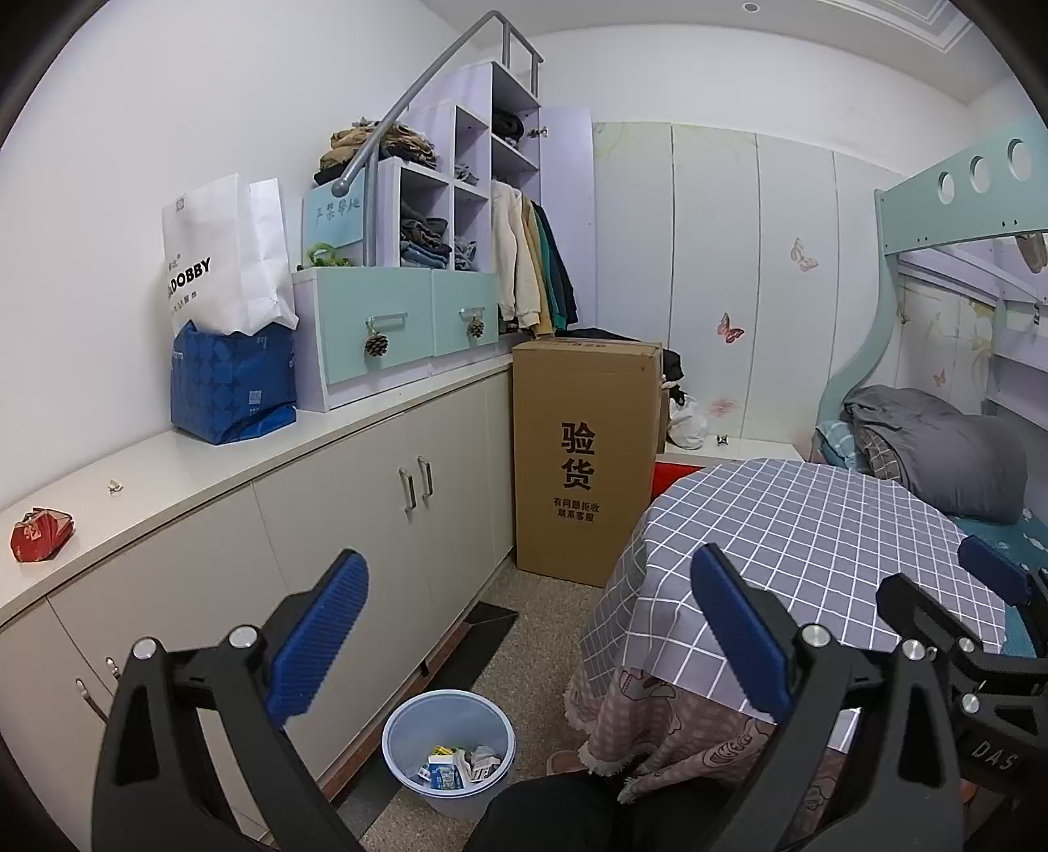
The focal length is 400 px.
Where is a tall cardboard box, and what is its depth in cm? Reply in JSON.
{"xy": [587, 400], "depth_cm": 118.6}
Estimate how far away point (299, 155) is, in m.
0.82
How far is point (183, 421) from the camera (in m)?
0.61
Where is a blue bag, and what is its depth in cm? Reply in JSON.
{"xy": [230, 383], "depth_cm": 56.5}
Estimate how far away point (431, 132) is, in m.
0.96
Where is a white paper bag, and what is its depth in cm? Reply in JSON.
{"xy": [227, 282], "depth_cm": 51.8}
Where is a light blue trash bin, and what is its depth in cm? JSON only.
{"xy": [442, 717], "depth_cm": 69.4}
